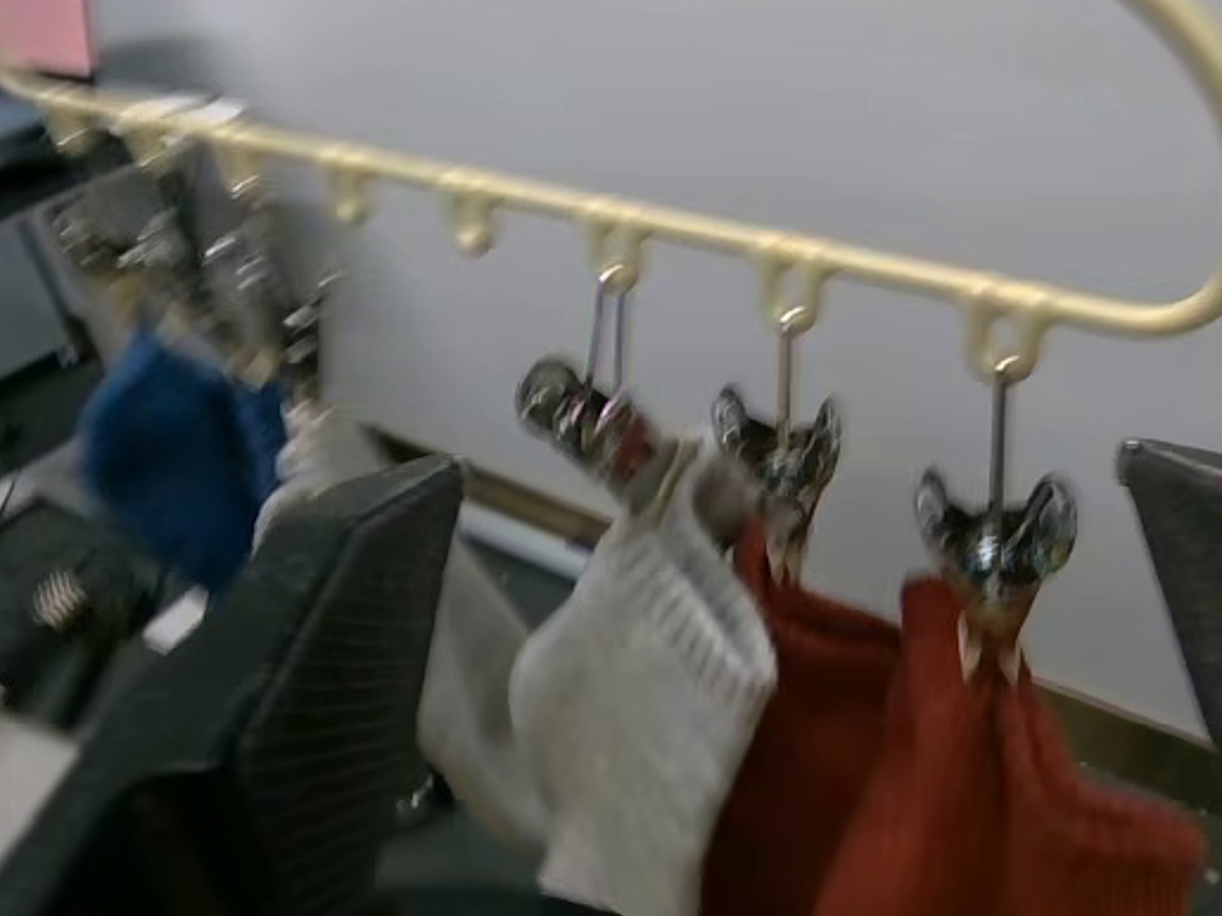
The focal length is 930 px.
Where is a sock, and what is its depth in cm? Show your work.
Location: (646, 679)
Edge pixels: (527, 646), (758, 716)
Apparent size = sqrt((758 - 527)^2 + (716 - 646)^2) = 241 px
True size: about 6.1 cm
Depth = focal length * true size / apparent size = 930 * 6.1 / 241 = 23.5 cm
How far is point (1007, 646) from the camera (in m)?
0.200
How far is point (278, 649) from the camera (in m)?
0.066
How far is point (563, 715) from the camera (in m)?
0.231
